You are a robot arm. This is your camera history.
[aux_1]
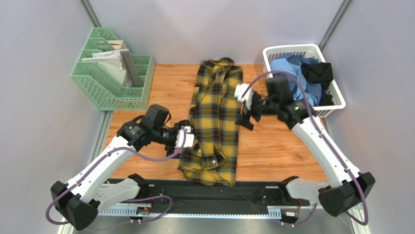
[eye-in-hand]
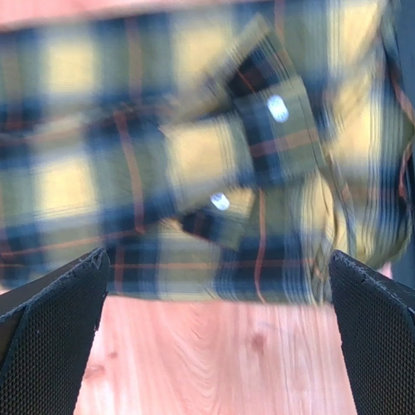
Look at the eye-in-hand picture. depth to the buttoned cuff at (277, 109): 32 cm
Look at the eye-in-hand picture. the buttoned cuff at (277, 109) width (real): 6 cm
